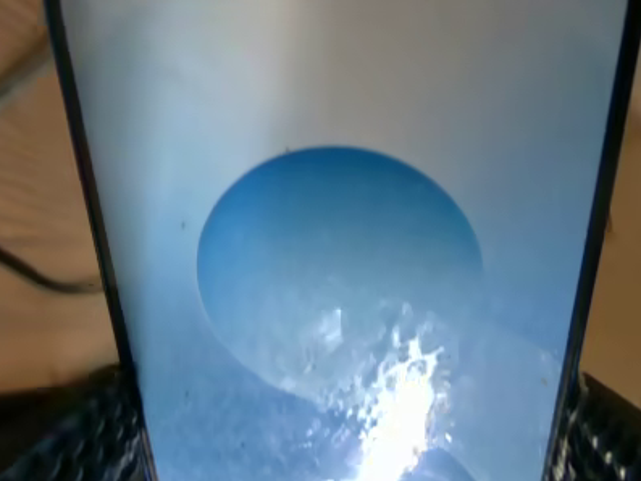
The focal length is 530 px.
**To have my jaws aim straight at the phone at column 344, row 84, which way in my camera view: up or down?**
Up

